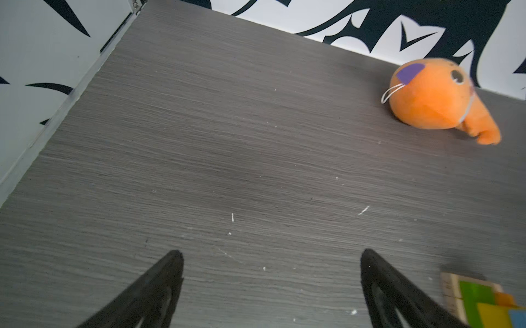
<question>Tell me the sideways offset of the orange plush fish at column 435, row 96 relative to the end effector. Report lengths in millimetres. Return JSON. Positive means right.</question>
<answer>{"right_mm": 256}</answer>
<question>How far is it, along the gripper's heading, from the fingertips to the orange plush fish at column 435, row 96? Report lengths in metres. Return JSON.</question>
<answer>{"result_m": 0.223}</answer>
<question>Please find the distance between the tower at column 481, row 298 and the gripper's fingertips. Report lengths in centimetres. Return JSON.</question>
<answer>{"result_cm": 29.4}</answer>
